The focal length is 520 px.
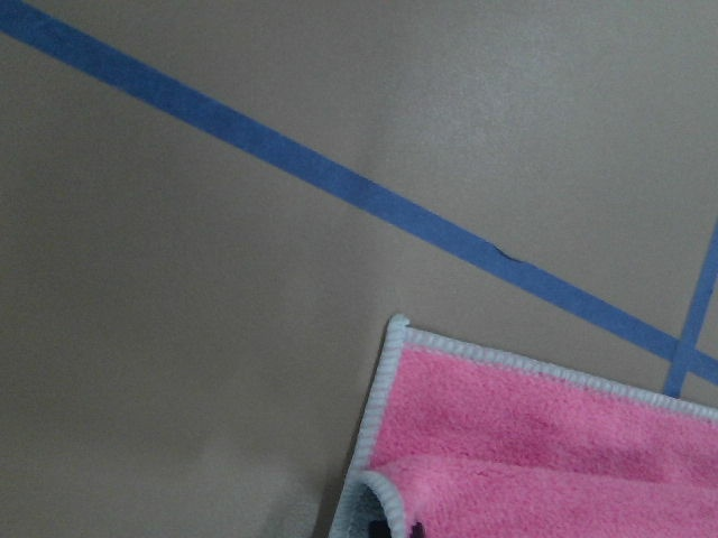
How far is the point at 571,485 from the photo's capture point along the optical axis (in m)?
0.185

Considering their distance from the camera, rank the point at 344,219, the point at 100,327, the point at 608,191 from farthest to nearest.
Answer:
the point at 608,191
the point at 344,219
the point at 100,327

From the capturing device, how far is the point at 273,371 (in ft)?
0.538

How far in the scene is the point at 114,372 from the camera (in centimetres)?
15.0

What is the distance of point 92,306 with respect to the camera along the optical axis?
14.7cm

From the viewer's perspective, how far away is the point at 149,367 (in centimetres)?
15.2

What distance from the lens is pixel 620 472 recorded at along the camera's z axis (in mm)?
205

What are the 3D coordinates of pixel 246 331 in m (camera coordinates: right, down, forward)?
(-0.035, 0.019, 0.161)

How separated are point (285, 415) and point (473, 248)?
8.6 centimetres

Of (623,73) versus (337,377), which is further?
(623,73)

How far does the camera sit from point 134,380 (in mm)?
151

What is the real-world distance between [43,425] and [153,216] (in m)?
0.065

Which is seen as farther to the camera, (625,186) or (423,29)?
(625,186)

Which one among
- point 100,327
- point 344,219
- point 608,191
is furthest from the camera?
point 608,191

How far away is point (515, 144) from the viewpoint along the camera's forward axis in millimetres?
189

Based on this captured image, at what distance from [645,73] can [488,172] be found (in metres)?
0.084

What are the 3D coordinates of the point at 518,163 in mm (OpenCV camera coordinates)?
(58, -40, 190)

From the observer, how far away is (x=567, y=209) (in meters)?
0.197

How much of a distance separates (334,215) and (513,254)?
0.069 metres

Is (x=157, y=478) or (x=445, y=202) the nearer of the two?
(x=157, y=478)

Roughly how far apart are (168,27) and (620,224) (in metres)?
0.176

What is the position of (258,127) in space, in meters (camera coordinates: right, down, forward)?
(-0.031, -0.044, 0.160)
